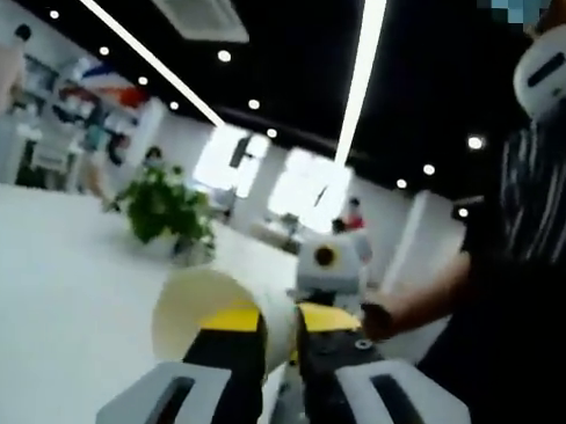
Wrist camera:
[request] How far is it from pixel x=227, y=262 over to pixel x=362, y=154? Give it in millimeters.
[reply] 4396 mm.
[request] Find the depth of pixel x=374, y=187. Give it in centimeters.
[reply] 536.7 cm.
